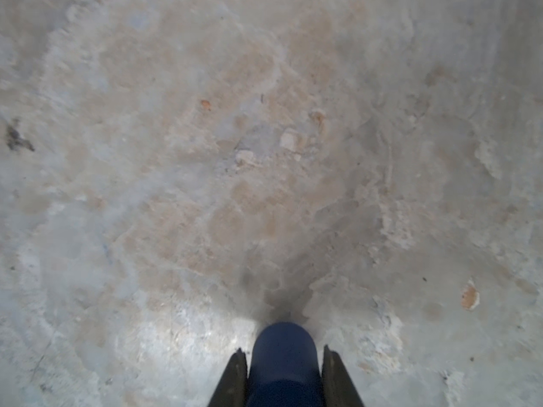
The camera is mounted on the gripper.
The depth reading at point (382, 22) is 0.096 m.
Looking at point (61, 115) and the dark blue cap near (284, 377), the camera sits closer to the dark blue cap near (284, 377).
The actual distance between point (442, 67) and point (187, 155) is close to 0.094 m.
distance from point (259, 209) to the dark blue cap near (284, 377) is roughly 0.051 m
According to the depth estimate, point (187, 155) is 0.104 m from the camera.
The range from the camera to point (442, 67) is 0.098 m.
